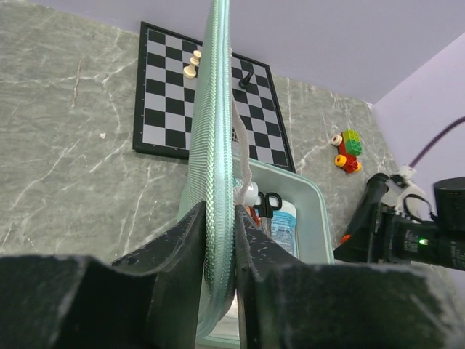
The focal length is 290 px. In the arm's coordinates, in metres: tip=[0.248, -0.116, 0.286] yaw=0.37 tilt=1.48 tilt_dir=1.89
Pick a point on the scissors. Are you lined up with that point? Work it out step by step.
Scissors: pixel (270, 201)
Spot straight below the gripper: (126, 297)
Gap right in the image: about 0.206 m
Gap up in the image: about 0.172 m
Image right, in the arm's axes = (cos(yaw), sin(yaw)) = (cos(0.37), sin(0.37)) = (0.932, 0.362)
Image up, in the arm's axes = (-sin(yaw), cos(yaw)) = (-0.362, 0.932)
Move = gap right * image right + gap up * image up = 0.206 * (0.932, 0.362) + 0.172 * (-0.362, 0.932) = (0.130, 0.235) m
New position = tip + move = (0.248, -0.116) + (0.130, 0.235) = (0.378, 0.119) m
Distance to move = sqrt(0.130^2 + 0.235^2) = 0.269 m
Lined up (within 0.02 m)? 0.269 >= 0.02, so no
